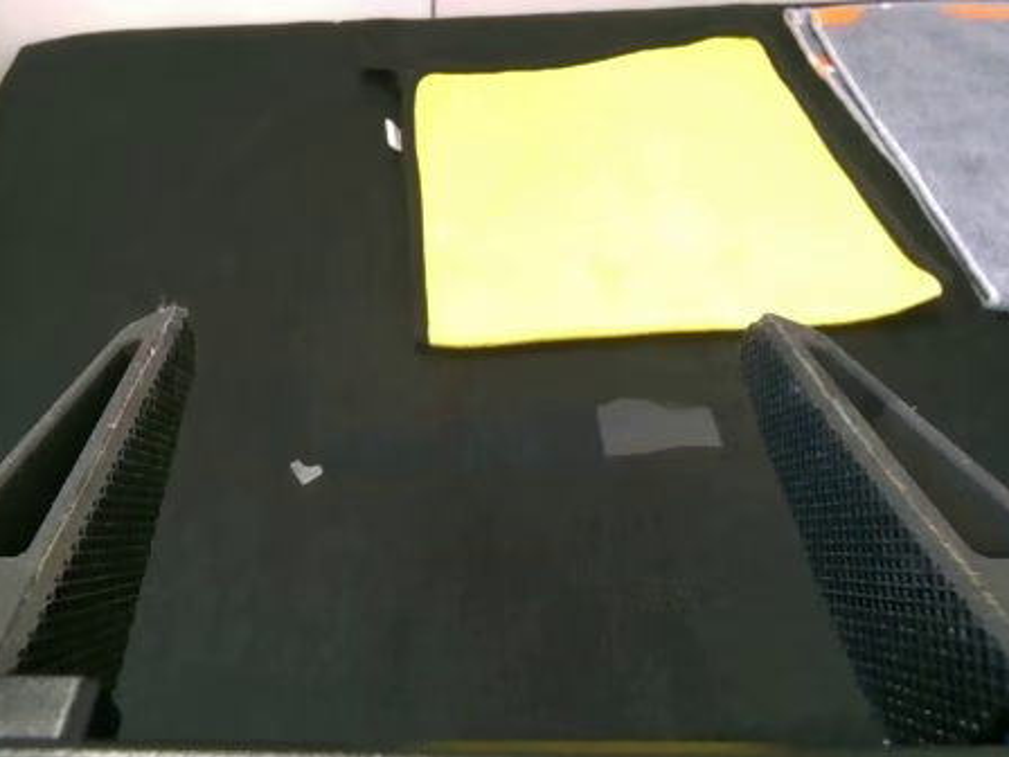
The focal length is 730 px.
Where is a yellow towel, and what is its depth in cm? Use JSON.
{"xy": [643, 203], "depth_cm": 46.6}
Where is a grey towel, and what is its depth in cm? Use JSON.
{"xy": [992, 100], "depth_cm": 52.1}
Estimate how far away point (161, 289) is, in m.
0.449
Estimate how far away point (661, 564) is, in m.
0.315
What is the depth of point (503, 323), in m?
0.410
